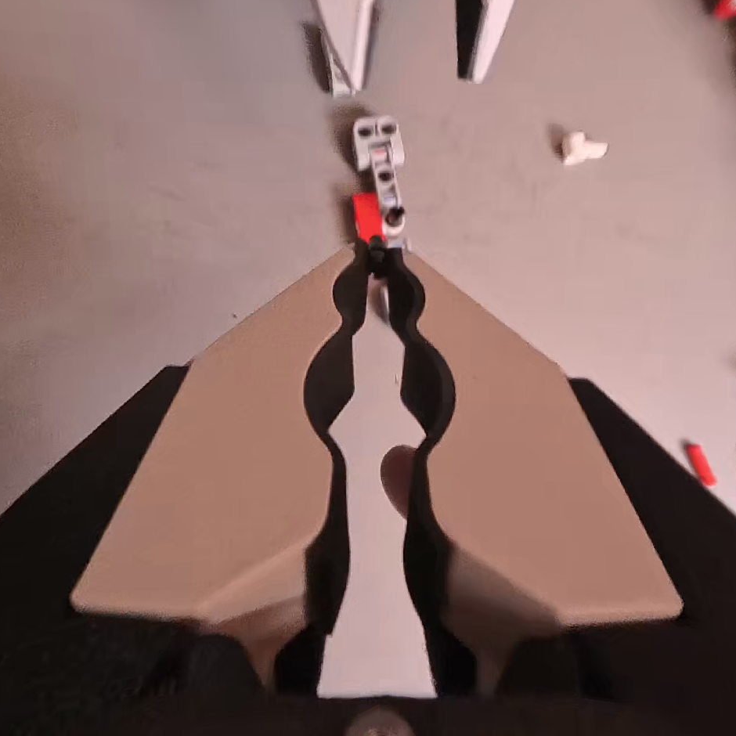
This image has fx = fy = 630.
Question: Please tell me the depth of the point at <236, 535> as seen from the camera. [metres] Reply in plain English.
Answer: Around 0.073 m.

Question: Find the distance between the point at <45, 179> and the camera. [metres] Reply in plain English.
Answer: 0.195 m, roughly.

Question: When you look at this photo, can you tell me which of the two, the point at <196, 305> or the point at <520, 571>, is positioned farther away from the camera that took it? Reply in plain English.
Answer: That's the point at <196, 305>.

